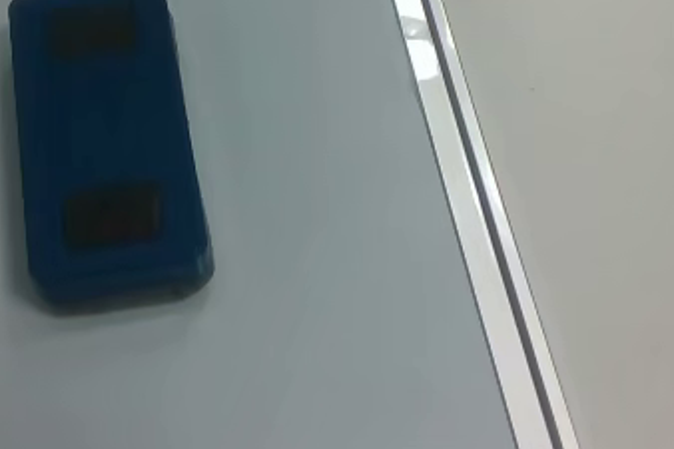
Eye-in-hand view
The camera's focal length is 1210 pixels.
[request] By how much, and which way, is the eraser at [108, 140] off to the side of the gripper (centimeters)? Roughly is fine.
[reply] left 3 centimeters
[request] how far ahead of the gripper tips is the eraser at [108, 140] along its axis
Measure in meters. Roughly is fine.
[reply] about 0.25 meters
